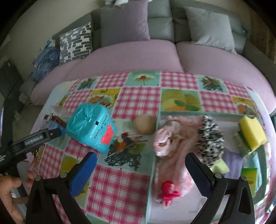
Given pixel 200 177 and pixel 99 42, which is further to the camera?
pixel 99 42

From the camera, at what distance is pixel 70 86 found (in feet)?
1.394

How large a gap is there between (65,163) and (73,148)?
2.11 inches

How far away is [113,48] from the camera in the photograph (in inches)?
23.87

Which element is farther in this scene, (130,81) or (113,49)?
(113,49)

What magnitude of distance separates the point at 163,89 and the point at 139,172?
239 millimetres

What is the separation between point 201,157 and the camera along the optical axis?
0.418 ft

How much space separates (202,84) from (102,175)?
1.275ft

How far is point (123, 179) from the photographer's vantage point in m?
0.191

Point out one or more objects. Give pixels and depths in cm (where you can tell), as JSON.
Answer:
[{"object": "purple packet", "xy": [233, 163]}, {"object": "yellow sponge", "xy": [252, 132]}, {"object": "beige round puff", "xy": [144, 124], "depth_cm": 23.3}, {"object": "green tissue pack", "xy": [249, 175]}, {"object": "red bow", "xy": [169, 191], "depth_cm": 13.2}, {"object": "tray", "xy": [198, 114], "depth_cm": 20.9}]

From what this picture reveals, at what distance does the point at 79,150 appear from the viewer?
9.39 inches

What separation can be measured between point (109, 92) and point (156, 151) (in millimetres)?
268

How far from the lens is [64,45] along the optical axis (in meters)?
0.633

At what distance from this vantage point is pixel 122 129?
255 mm

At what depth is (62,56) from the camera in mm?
689

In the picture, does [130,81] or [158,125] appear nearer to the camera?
[158,125]

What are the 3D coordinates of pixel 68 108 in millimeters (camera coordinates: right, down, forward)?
(-274, -50, 335)

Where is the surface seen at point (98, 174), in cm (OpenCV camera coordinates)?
(-9.3, 11.8, 20.1)
